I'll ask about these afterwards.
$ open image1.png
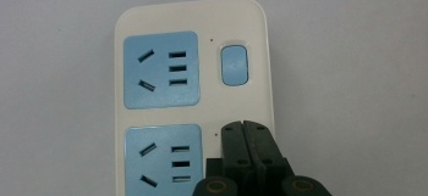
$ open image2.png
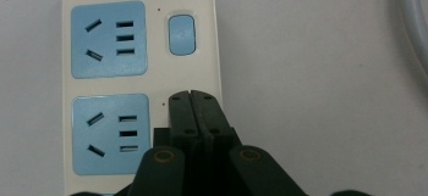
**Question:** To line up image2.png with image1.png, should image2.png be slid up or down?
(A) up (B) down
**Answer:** B

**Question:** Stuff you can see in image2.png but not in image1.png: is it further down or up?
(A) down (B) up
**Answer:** A

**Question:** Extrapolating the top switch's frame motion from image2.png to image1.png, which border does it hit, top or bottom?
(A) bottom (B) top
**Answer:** A

